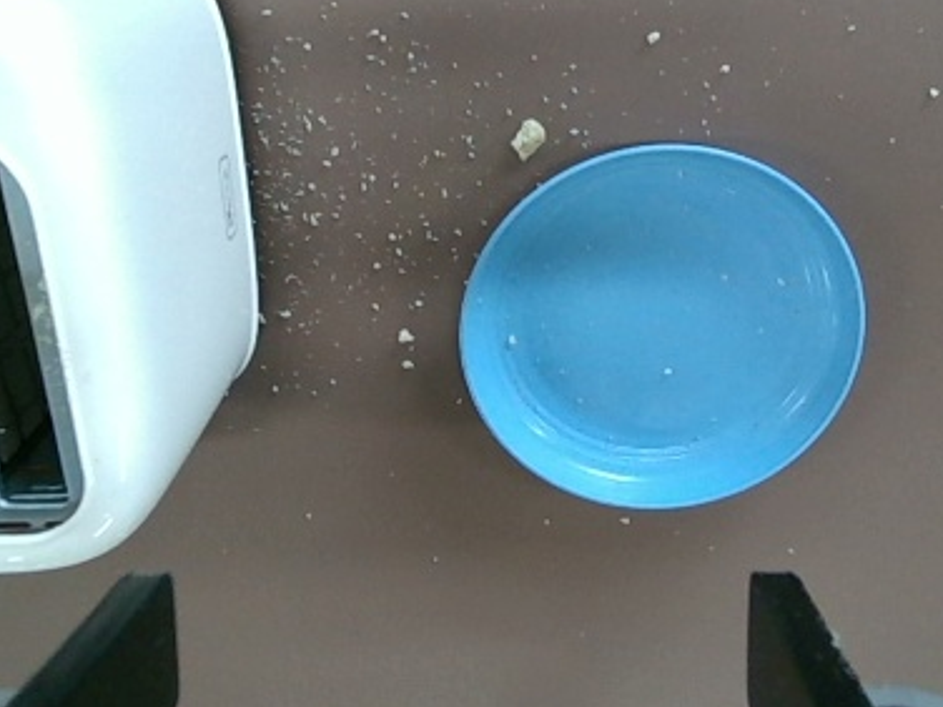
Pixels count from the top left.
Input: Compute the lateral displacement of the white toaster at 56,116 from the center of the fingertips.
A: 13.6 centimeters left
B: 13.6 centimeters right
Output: A: 13.6 centimeters left
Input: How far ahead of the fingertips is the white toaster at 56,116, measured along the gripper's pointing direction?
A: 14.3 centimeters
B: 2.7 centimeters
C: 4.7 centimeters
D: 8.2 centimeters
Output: A: 14.3 centimeters
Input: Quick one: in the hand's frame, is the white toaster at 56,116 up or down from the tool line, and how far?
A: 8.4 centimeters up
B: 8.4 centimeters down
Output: A: 8.4 centimeters up
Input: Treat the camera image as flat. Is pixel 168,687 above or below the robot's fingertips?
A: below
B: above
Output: A: below
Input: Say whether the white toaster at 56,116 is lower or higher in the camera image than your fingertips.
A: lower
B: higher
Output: B: higher
